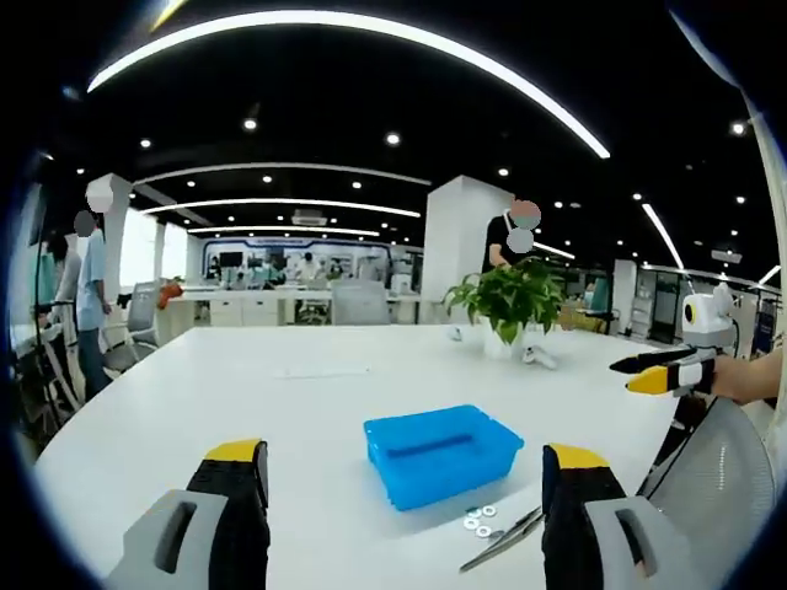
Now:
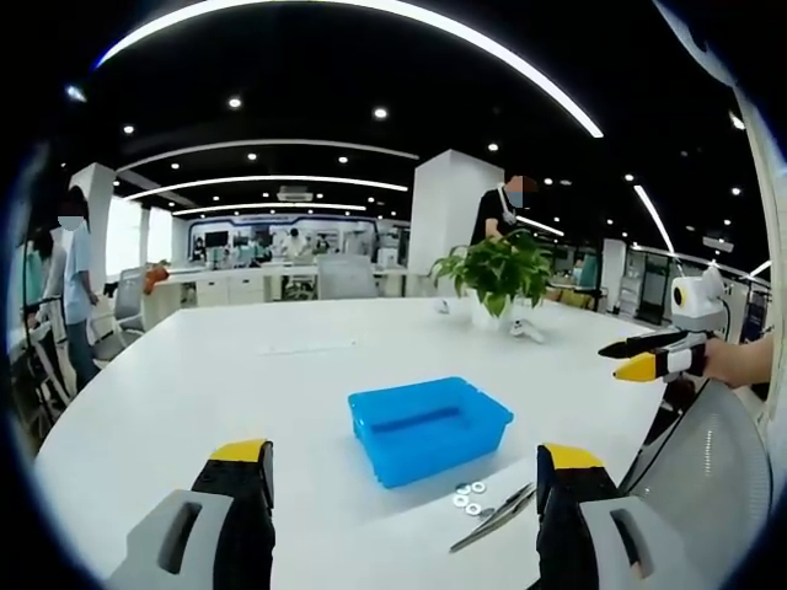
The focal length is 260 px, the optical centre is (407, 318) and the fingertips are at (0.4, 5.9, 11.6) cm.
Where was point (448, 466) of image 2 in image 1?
[460, 490]
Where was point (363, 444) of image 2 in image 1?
[377, 468]
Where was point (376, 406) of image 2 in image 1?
[392, 432]
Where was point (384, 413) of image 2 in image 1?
[399, 439]
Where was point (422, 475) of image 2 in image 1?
[434, 498]
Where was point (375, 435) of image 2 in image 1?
[391, 461]
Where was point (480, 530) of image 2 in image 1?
[490, 550]
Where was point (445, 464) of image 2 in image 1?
[457, 488]
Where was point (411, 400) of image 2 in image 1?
[425, 427]
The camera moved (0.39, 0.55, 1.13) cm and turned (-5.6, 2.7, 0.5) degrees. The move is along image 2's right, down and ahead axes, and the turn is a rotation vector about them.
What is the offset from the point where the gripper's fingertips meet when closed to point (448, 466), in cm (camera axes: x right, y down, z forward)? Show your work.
Same point in image 1: (460, 490)
Lens distortion: too large to triangulate
Estimated depth ≈ 24.8 cm
Right of the camera ≈ 4.4 cm
Down from the camera ≈ 16.0 cm
From the fingertips = (right, down, depth) − fingertips = (4.4, 16.0, 24.8) − (0.4, 5.9, 11.6) = (4.0, 10.1, 13.2) cm
Would the fingertips close on that exact spot? no
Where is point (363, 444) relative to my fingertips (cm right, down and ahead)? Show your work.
Same point in image 1: (377, 468)
Lens distortion: too large to triangulate
Estimated depth ≈ 26.4 cm
Right of the camera ≈ -4.9 cm
Down from the camera ≈ 14.0 cm
From the fingertips = (right, down, depth) − fingertips = (-4.9, 14.0, 26.4) − (0.4, 5.9, 11.6) = (-5.3, 8.1, 14.8) cm
Would the fingertips close on that exact spot? no
